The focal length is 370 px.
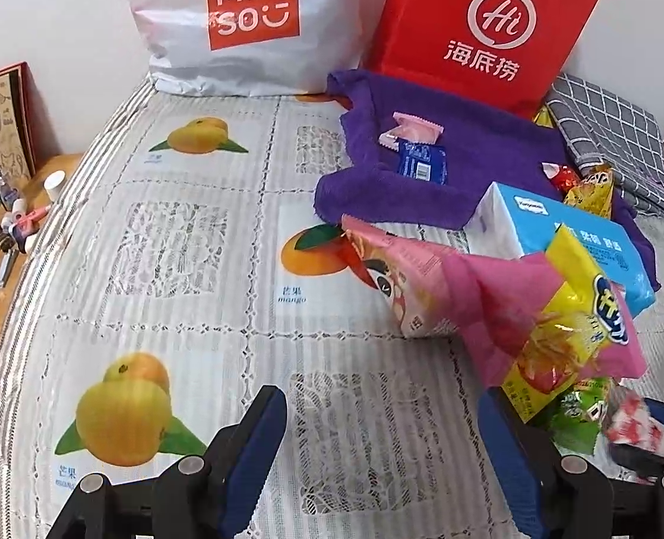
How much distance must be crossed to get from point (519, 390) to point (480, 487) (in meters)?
0.058

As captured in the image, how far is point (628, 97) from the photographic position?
1.517 ft

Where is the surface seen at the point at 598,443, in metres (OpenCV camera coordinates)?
(0.181, 0.119, 0.181)

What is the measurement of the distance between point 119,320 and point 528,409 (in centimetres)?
23.5

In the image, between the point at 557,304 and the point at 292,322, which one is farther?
the point at 292,322

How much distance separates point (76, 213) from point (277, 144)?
18.2 centimetres

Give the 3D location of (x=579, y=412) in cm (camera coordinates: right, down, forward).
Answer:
(12.9, 7.4, 14.8)

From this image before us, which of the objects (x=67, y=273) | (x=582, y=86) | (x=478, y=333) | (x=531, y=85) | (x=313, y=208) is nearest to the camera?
(x=478, y=333)

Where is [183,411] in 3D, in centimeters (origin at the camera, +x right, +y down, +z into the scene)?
(-7.7, 7.0, 16.5)

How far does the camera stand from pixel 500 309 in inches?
6.48

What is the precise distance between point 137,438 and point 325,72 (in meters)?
0.375

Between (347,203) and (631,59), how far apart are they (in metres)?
0.619

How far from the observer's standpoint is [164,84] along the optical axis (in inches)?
13.50

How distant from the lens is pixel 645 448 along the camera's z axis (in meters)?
0.158

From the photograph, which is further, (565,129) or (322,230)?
(565,129)

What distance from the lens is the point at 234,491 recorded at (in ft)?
0.228

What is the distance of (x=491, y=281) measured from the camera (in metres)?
0.164

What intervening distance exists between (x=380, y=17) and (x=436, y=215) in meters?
0.324

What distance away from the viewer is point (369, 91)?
345 mm

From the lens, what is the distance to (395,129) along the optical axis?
33.7 centimetres

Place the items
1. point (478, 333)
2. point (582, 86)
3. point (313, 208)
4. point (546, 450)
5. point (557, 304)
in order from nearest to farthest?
1. point (546, 450)
2. point (557, 304)
3. point (478, 333)
4. point (313, 208)
5. point (582, 86)

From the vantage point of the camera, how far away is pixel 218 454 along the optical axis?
7.8cm
